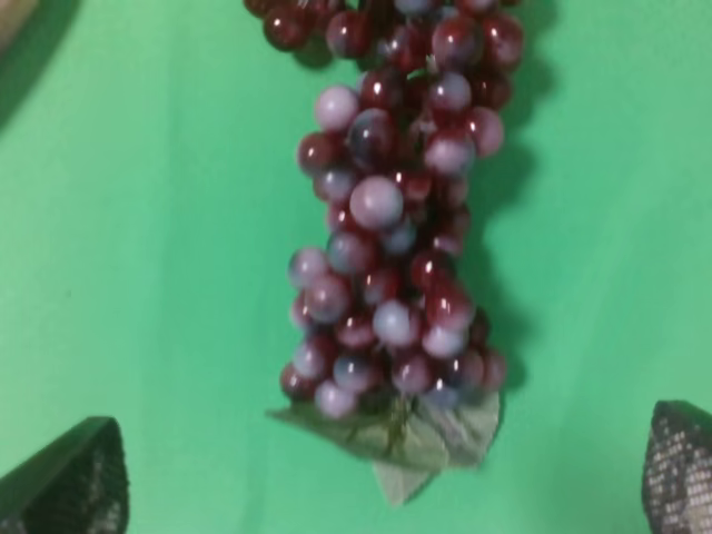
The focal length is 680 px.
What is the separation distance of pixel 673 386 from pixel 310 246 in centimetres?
17.0

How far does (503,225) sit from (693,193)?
0.079m

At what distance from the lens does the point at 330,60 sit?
29.1cm

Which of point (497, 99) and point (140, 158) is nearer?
point (497, 99)

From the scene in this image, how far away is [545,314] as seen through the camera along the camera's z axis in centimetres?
29.8

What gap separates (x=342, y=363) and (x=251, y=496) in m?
0.097

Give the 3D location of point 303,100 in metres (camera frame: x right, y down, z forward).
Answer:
(-0.024, -0.073, 0.294)

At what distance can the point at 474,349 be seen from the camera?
272mm

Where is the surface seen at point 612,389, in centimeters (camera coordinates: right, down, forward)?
(11.1, 5.3, 30.0)

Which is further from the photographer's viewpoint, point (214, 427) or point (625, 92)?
point (214, 427)

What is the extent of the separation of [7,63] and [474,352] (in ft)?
0.781

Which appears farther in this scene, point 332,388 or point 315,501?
point 315,501

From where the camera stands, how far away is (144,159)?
11.94 inches

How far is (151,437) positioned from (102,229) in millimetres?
99

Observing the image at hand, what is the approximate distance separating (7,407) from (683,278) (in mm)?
313

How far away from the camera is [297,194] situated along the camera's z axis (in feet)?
0.984

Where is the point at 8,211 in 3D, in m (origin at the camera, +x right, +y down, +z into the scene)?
(-0.159, -0.026, 0.312)

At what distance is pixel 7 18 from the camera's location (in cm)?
27.7

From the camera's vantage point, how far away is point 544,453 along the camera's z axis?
0.306 meters

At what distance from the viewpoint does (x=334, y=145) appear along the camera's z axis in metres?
0.252

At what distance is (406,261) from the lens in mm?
260
